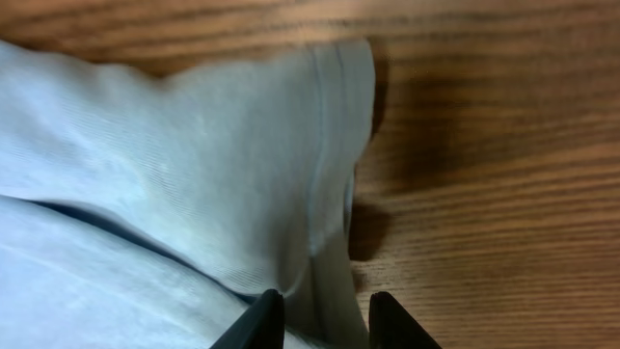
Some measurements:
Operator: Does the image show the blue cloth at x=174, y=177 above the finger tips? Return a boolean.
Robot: True
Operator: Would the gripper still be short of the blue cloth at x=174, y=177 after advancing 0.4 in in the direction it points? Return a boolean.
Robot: True
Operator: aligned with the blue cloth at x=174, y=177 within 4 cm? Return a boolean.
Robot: False
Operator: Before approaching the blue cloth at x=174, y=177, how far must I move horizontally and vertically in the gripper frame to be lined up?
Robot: Left 1.8 in / up 1.2 in
